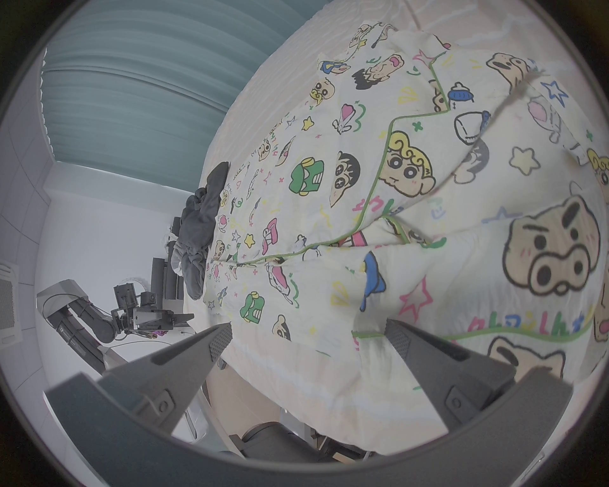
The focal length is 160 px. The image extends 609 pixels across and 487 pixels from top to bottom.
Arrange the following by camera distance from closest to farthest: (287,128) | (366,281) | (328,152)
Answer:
(366,281), (328,152), (287,128)

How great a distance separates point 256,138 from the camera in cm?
34.8

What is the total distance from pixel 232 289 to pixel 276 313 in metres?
0.118

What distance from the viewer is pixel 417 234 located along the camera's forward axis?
0.099 metres

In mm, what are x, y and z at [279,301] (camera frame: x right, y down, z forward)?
(-28, 67, 180)

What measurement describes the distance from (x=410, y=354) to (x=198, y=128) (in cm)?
211.9

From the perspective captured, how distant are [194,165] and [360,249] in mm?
2438

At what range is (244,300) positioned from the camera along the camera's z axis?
226 mm

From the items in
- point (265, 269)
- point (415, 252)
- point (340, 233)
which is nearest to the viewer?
point (415, 252)

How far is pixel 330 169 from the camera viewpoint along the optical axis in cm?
16.0

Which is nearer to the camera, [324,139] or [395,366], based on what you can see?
[395,366]

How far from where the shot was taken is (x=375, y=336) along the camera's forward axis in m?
0.090

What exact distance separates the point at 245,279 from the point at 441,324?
21.8 cm

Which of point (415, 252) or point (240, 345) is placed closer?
point (415, 252)

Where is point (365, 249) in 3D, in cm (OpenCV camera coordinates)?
(3.9, 0.4, 10.2)

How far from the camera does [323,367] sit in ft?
0.419

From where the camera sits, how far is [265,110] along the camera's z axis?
0.357m

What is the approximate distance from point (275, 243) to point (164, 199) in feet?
9.011

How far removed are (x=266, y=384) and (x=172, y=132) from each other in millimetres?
2209

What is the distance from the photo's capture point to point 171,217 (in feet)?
6.642

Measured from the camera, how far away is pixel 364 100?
124 millimetres

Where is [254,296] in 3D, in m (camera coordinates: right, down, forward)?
(-0.067, 0.073, 0.213)

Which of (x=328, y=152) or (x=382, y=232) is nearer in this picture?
(x=382, y=232)
